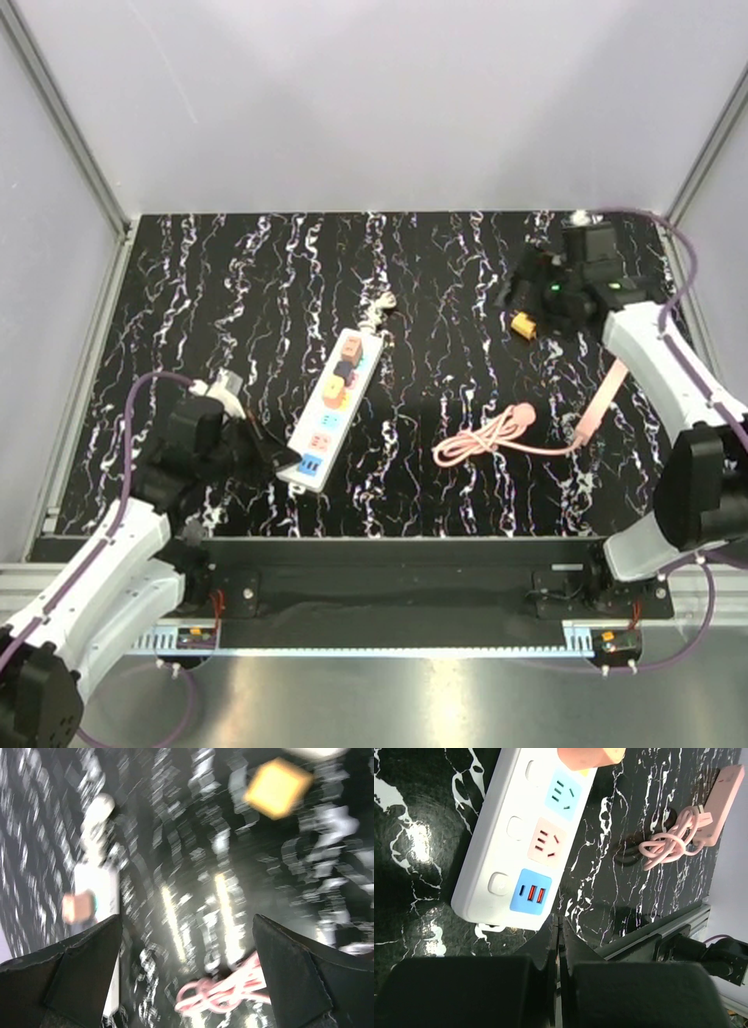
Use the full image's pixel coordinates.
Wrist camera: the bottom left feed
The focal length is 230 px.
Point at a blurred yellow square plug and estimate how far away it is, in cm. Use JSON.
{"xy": [277, 788], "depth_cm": 23.0}
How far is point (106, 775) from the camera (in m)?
0.360
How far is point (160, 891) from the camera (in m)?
0.360
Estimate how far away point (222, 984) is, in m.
0.306
